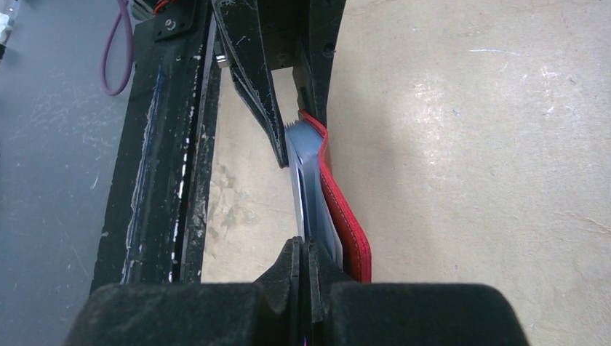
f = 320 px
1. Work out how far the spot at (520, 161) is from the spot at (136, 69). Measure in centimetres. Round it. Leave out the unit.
46
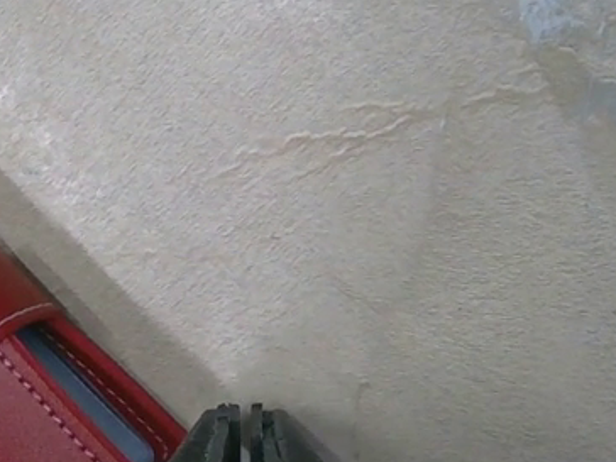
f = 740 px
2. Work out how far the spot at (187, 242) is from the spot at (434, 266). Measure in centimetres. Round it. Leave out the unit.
5
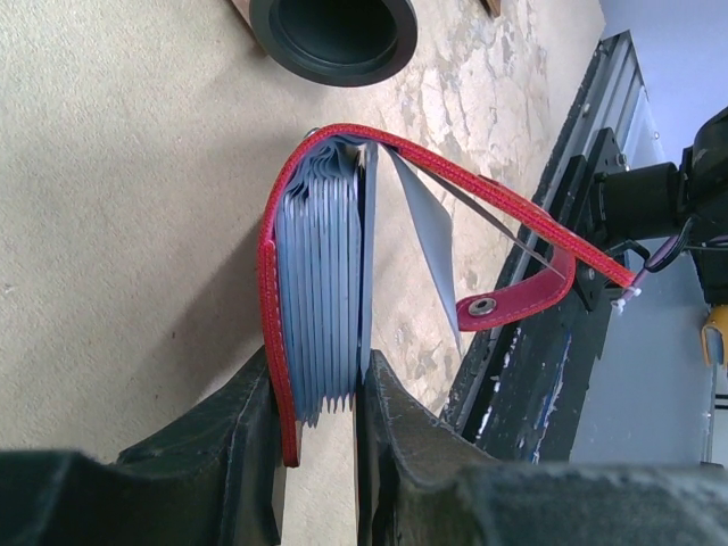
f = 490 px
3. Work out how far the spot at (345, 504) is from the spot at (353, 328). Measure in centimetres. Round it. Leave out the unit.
13
